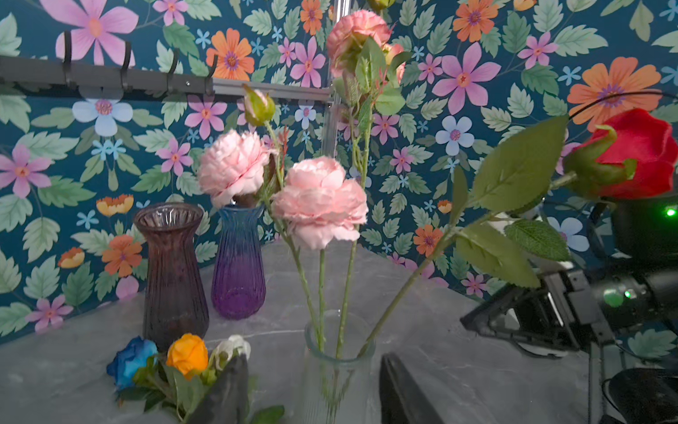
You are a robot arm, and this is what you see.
Say how far the point at column 123, row 316 is from the point at column 11, row 148. Use cm. Leave out the unit.
Answer: 31.1
In this picture, how far from the camera is the point at column 471, row 380, in cm? Leave out the unit.
Answer: 52.2
Which is farther out, the point at column 88, row 21 or the point at column 567, row 300?
Answer: point at column 88, row 21
